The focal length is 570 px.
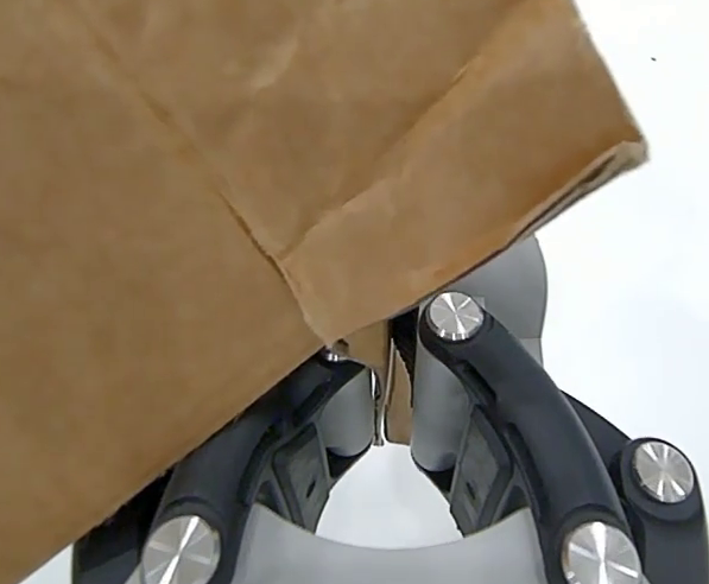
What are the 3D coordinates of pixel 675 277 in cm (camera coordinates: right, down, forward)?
(13.7, -0.3, 24.2)

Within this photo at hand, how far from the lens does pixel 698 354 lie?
0.751 ft

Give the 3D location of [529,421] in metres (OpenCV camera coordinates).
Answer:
(0.021, 0.017, 0.076)

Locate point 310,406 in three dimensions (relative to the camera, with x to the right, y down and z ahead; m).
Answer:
(-0.007, 0.016, 0.085)

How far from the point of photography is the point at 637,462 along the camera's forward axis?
0.074 m

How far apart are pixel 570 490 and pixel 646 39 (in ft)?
1.005

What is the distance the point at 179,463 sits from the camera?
83mm

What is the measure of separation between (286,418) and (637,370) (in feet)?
0.647

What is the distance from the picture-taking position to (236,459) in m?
0.080

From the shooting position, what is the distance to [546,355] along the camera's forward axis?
0.827ft

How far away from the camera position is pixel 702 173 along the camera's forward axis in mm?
253

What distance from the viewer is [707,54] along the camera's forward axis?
273mm

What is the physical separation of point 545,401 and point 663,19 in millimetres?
309

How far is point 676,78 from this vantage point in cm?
27.5

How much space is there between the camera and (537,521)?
0.224 ft
